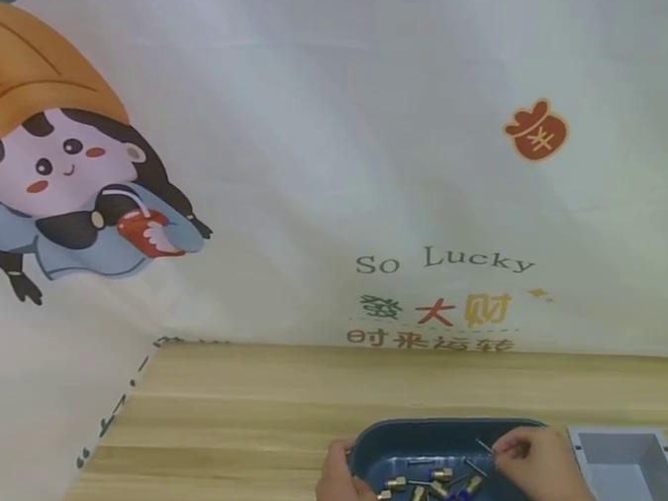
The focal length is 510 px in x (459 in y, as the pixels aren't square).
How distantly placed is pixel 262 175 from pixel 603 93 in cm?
33.4

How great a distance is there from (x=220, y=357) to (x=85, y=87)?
1.517 ft

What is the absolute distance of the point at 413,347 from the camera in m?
0.767

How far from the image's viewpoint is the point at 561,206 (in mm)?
487

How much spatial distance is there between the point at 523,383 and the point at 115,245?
55.8 cm

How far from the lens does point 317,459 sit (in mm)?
619

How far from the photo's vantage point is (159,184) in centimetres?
58.1

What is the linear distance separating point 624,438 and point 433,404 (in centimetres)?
23.4

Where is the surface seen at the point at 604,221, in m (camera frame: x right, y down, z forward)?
(0.282, -0.033, 0.499)

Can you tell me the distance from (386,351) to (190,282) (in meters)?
0.303

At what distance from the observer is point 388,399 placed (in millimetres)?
687

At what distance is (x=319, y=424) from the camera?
66.7 cm

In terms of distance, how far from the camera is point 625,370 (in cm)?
69.8

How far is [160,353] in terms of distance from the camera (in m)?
0.823

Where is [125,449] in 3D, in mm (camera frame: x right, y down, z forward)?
(-251, 271, 688)

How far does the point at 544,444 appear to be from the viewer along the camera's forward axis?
48.0 centimetres

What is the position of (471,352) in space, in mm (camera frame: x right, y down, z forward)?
(209, 173, 759)
